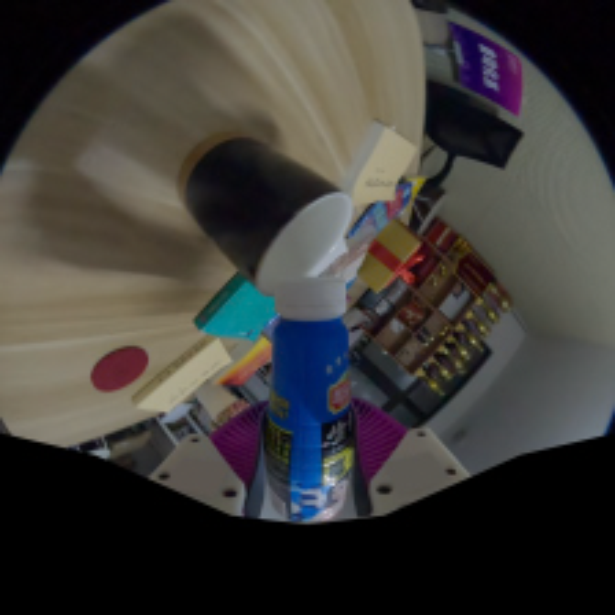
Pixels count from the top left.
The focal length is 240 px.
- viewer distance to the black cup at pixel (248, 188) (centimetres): 12.1
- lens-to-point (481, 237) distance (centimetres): 220.4
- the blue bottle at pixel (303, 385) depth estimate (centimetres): 10.6
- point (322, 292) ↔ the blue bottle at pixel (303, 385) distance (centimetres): 4.3
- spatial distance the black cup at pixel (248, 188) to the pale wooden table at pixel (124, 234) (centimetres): 10.2
